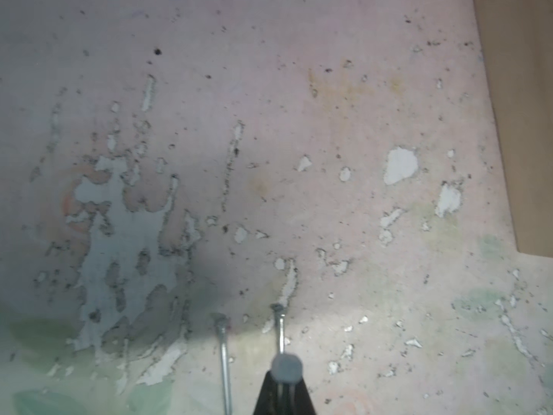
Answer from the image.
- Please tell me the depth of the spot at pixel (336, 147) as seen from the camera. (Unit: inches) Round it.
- It's about 5 in away.
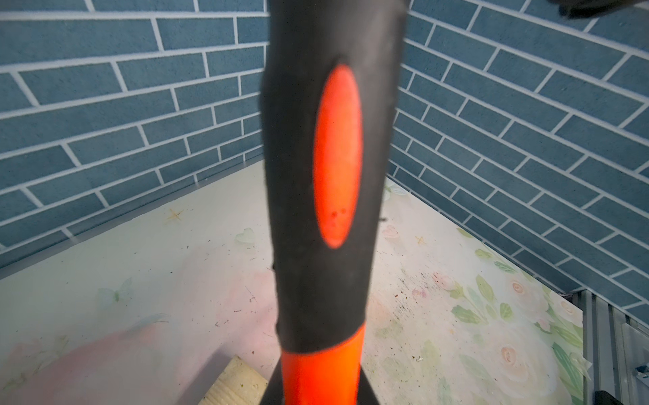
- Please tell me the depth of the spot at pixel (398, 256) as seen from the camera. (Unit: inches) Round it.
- It's about 18 in away.
